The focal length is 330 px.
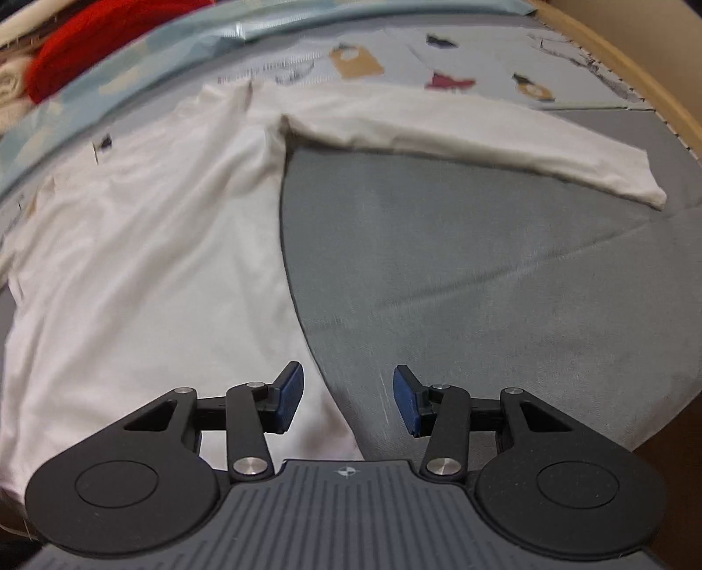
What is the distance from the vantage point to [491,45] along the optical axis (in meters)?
0.40

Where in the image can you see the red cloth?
(101, 39)

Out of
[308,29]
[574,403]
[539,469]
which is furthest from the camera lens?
[308,29]

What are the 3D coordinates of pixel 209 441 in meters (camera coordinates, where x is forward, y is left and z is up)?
(0.177, 0.087, -0.092)

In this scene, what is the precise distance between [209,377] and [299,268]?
106 mm

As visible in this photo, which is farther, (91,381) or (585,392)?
(91,381)

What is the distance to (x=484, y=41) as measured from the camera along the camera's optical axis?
0.41 m

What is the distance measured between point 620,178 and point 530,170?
124 mm

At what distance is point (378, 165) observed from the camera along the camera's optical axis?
0.938ft

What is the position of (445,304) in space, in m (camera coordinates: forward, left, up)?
(0.219, -0.067, -0.007)

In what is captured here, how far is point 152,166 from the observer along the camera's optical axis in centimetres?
34.4

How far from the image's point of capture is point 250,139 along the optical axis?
1.019 feet

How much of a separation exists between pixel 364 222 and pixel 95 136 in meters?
0.59

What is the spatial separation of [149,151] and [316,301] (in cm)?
35.1

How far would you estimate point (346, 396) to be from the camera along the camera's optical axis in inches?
7.90

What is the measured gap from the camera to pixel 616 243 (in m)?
0.22

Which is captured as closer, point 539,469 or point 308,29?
point 539,469

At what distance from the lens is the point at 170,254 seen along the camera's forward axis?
0.27 metres
